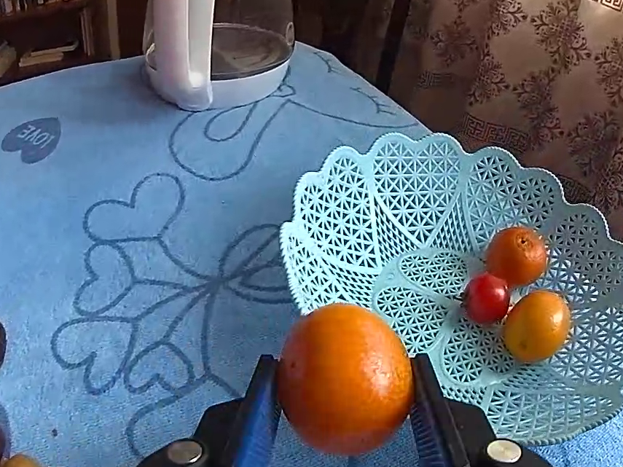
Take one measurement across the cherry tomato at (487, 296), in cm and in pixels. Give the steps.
True span ≈ 3.0 cm
Endpoints: (478, 324), (495, 275)
Apparent span = √((495 − 478)² + (324 − 275)²) = 52 px
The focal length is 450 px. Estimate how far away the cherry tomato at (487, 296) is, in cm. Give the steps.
Distance from the camera = focal length × true span ÷ apparent span = 450 × 3.0 ÷ 52 = 26.0 cm
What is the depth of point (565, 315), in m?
0.23
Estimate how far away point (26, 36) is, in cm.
137.0
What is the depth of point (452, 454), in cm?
7.5
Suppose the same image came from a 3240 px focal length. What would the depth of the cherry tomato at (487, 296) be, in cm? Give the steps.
Distance from the camera = focal length × true span ÷ apparent span = 3240 × 3.0 ÷ 52 = 186.9 cm
